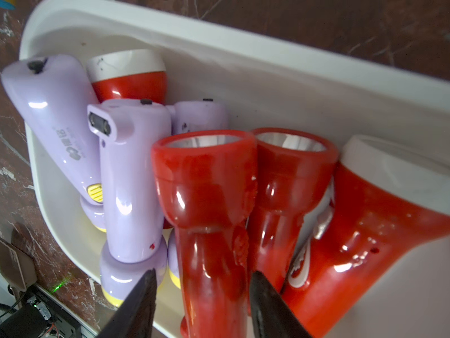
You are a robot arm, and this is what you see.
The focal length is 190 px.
fingertips to the red flashlight at column 209, row 204:
5 cm
